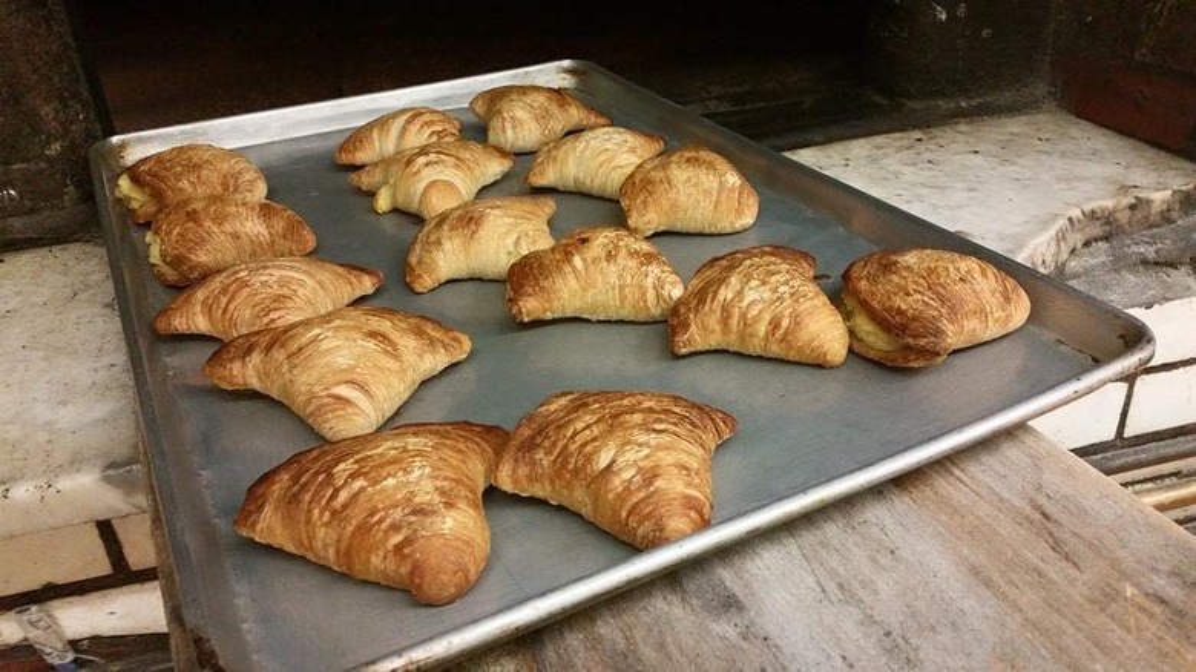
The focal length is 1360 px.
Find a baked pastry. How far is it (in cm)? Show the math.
Position in the image: (384, 505)
Opposite edges: (233, 517), (482, 505)
Size in the image = √((482 − 233)² + (517 − 505)²) = 249 px
Actual size ≈ 11.0 cm
Distance = focal length × actual size / size in the image = 1360 × 11.0 / 249 = 60.1 cm
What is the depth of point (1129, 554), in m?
0.594
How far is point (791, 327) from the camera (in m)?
0.733
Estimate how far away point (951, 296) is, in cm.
72.7
